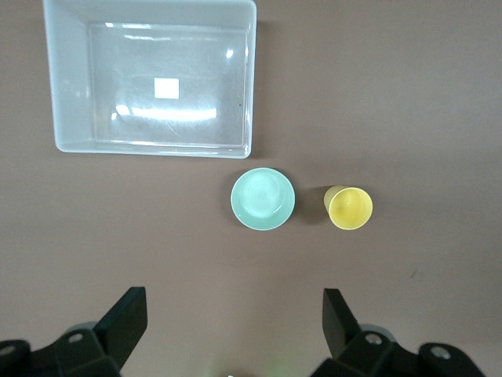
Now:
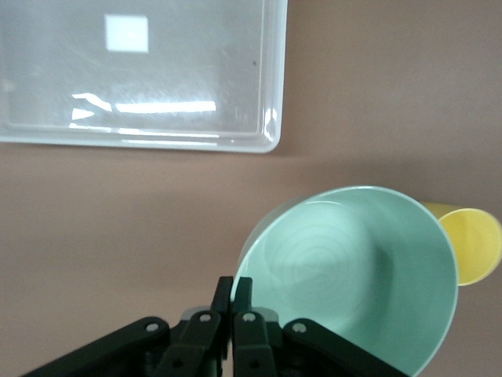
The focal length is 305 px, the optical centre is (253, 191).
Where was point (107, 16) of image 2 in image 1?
[155, 79]
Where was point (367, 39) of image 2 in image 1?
[305, 92]
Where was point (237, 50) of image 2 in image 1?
[230, 98]
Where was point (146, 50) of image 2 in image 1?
[177, 98]
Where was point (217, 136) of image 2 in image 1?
[218, 147]
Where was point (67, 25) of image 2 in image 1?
[132, 84]
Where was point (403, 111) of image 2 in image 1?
[327, 133]
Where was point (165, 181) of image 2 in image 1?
[187, 174]
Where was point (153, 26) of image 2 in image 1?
[182, 84]
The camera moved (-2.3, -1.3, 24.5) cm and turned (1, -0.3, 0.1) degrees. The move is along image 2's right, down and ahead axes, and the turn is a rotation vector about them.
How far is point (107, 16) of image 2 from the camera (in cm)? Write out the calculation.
Match in image 1: (155, 79)
Lens distortion: small
Without the rotation = (155, 79) rotated by (-1, 0.3, -0.1) degrees = (157, 85)
Parallax in y = 85 - 16 = 69 px
Pixels from centre = 85 - 191 = -106 px
Depth = (focal length * move down - pixels from centre * move ahead) / parallax = (305 * (-1.3) - (-106) * 24.5) / 69 = (-396.5 - (-2597)) / 69 = 2200.5 / 69 = 31.9 cm
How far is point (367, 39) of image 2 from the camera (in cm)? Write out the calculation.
Match in image 1: (305, 92)
Lens distortion: small
Without the rotation = (305, 92) rotated by (-1, 0.3, -0.1) degrees = (306, 98)
Parallax in x = 306 - 367 = -61 px
Pixels from centre = 306 - 253 = 53 px
Depth = (focal length * move right - pixels from centre * move ahead) / parallax = (305 * (-2.3) - 53 * 24.5) / (-61) = (-701.5 - 1298.5) / (-61) = -2000 / (-61) = 32.8 cm
